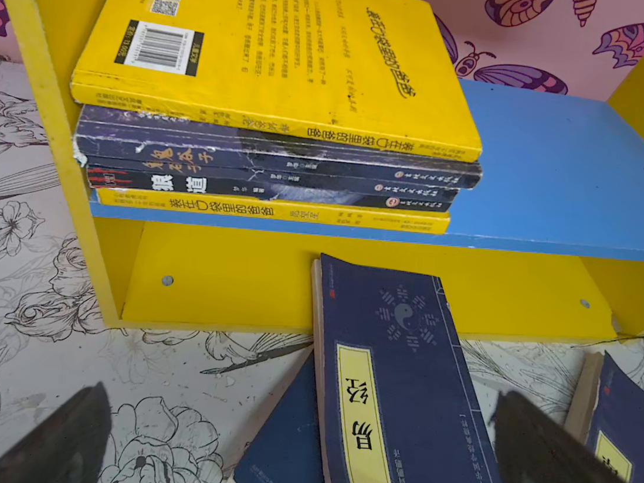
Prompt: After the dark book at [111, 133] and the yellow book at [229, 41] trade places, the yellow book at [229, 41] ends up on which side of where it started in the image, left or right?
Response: left

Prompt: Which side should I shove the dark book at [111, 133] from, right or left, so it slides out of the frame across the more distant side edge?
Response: left

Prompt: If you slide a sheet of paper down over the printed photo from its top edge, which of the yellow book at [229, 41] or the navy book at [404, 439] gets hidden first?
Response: the yellow book

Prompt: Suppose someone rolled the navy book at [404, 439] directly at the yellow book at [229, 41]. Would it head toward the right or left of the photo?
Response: left

